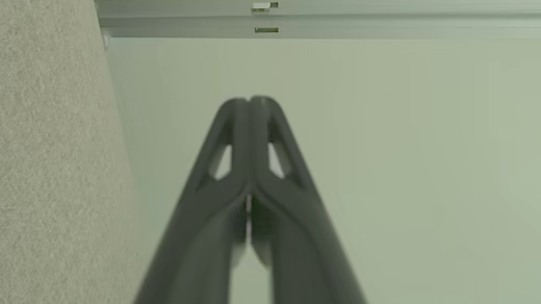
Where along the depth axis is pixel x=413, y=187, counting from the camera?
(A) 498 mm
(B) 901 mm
B
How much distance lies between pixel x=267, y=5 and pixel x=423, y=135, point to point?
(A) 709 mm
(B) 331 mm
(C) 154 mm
B
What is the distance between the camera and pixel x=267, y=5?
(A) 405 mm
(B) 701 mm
B
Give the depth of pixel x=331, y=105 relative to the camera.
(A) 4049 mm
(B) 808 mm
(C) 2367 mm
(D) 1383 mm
B
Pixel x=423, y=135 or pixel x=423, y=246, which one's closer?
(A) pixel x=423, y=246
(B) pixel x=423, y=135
B
